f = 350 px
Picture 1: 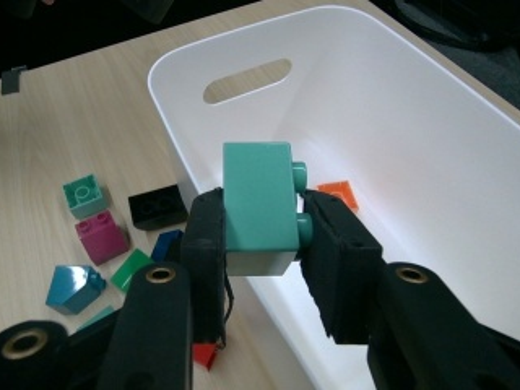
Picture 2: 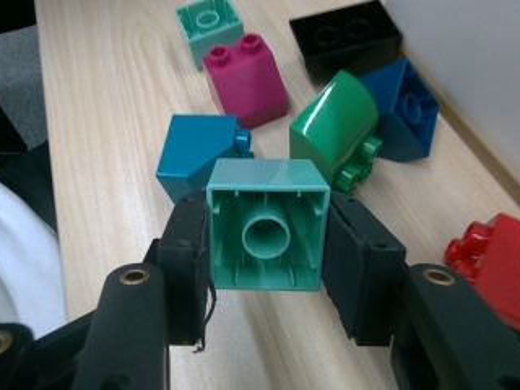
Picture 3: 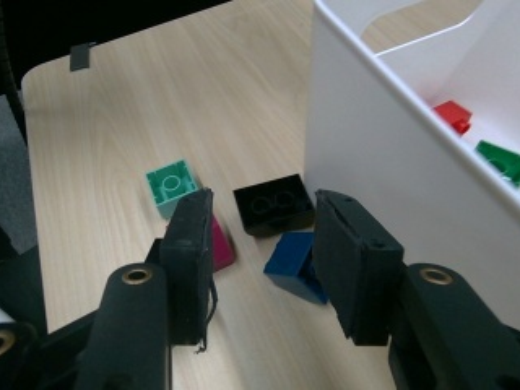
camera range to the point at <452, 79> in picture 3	26.2 cm
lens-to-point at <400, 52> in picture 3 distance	21.8 cm
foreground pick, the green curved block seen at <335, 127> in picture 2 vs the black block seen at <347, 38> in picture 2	the green curved block
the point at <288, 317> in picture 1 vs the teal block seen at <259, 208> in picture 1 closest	the teal block seen at <259, 208> in picture 1
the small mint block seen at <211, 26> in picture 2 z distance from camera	19.3 cm
